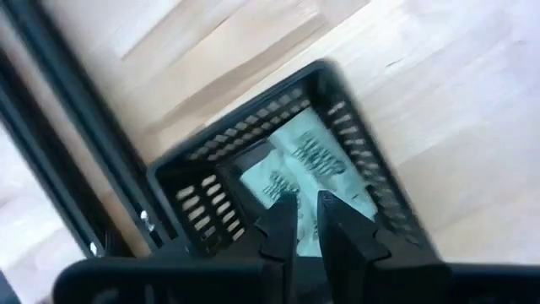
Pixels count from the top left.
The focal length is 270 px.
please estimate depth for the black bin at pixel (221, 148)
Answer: approximately 16.8 cm
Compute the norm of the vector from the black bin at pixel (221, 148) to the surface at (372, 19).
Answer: approximately 12.2 cm
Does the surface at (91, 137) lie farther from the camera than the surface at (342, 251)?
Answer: yes
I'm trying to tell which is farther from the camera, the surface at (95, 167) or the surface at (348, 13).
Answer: the surface at (95, 167)
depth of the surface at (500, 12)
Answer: approximately 15.3 cm
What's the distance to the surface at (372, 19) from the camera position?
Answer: approximately 16.7 cm
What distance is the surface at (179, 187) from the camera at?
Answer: approximately 16.0 cm
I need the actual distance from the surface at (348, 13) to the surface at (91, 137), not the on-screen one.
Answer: approximately 19.9 cm
